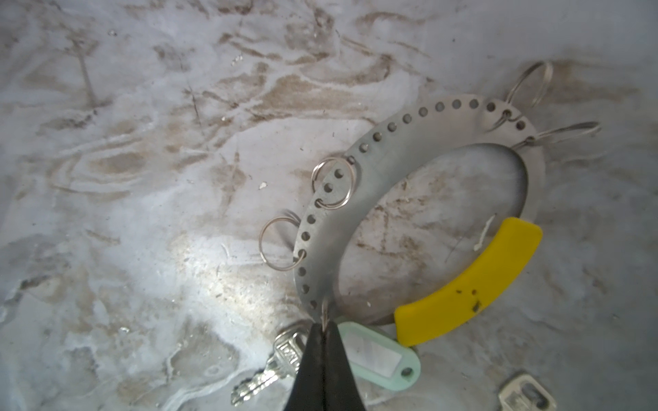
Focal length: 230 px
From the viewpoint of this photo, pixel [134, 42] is 4.5 inches away.
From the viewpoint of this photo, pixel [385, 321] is 4.5 inches away.
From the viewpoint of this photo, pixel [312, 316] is 4.5 inches away.
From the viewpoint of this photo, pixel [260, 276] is 4.6 inches away.
